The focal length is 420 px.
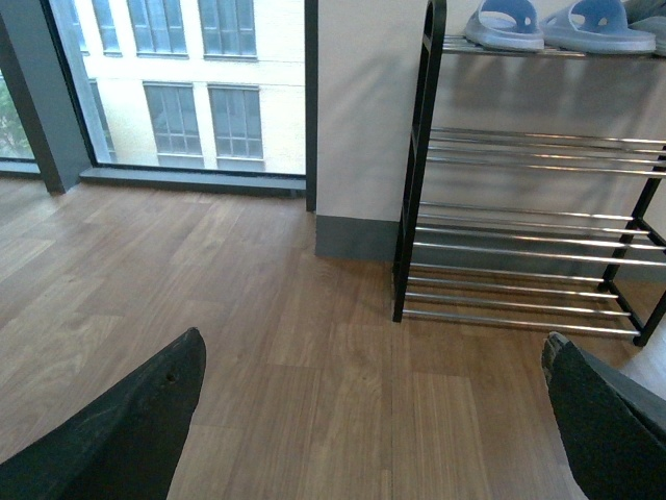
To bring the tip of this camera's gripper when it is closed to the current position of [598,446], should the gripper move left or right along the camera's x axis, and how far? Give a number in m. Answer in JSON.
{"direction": "right", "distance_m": 0.042}

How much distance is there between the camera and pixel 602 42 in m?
0.606

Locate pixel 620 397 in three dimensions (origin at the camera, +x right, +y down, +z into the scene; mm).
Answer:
(52, 26, 74)

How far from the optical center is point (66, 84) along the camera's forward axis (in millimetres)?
1271

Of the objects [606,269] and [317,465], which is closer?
[317,465]

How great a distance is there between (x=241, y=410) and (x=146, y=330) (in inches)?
11.40

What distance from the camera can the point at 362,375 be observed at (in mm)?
737

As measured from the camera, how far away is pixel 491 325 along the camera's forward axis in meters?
0.845

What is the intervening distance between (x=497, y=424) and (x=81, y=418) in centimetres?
70.6

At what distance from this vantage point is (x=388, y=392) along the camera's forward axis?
2.324ft

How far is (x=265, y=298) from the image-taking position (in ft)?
2.996

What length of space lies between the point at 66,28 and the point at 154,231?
671 millimetres

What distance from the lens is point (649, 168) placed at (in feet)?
2.641

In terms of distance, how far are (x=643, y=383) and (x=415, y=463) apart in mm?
455

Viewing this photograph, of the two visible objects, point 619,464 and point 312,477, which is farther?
point 312,477

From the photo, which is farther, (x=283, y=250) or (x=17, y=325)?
(x=283, y=250)

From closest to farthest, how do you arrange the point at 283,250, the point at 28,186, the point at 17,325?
the point at 17,325, the point at 283,250, the point at 28,186

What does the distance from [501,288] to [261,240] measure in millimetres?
614

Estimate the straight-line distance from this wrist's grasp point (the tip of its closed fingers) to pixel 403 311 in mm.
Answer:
770

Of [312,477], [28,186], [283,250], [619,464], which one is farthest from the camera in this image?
[28,186]

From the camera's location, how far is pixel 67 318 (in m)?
0.849

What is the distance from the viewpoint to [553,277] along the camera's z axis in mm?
965

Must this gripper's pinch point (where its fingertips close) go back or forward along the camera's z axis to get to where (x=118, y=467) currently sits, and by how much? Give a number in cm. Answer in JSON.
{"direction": "back", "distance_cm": 3.5}

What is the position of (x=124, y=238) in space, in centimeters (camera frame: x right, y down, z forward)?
(-56.2, -4.8, 111.5)

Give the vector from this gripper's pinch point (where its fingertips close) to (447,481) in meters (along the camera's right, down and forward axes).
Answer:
(0.154, 0.296, 0.479)

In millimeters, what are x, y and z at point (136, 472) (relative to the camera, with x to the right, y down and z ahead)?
(-34, 38, 72)

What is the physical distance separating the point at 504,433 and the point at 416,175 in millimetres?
431
